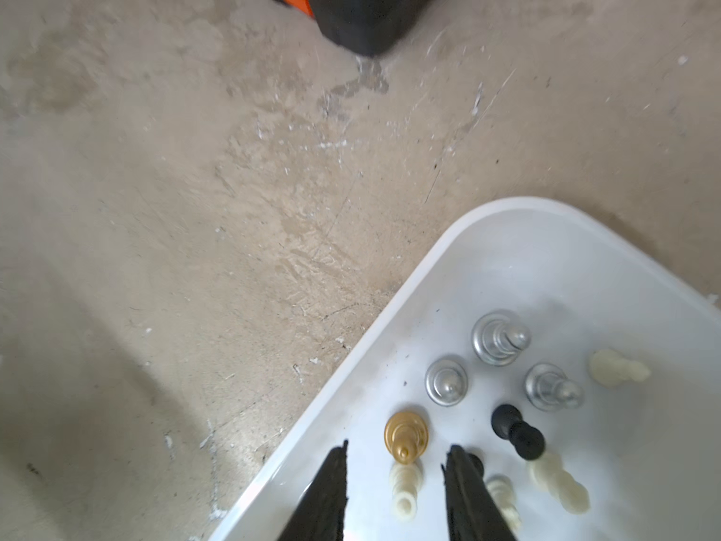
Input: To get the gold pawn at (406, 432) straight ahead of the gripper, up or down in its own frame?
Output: Down.
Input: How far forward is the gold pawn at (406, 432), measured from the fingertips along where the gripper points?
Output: 58 mm.
